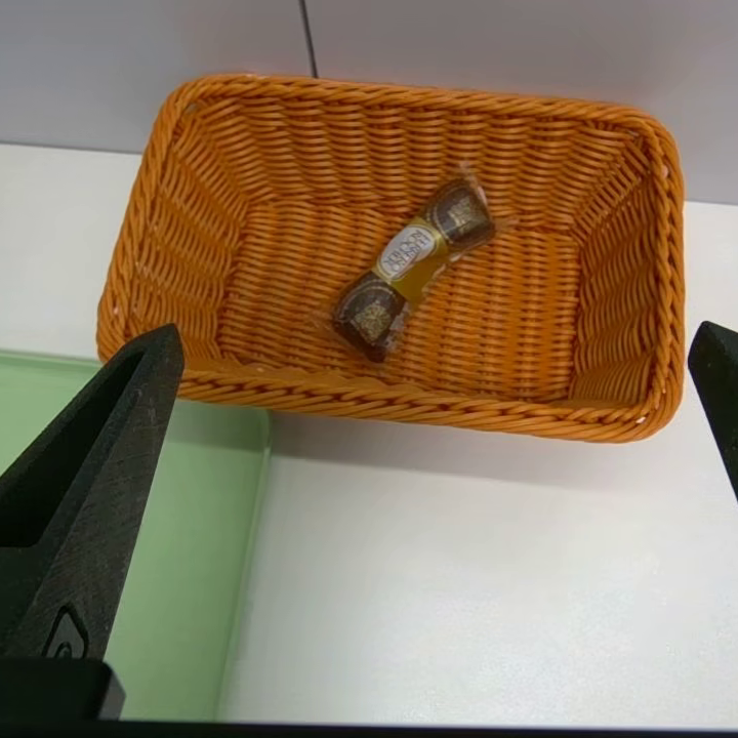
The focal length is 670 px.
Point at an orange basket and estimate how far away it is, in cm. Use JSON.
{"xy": [295, 162], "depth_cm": 42.6}
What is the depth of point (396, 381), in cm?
40.4
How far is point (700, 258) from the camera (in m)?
0.441
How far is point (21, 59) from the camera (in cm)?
40.6
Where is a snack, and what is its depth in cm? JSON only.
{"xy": [450, 227], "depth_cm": 38.8}
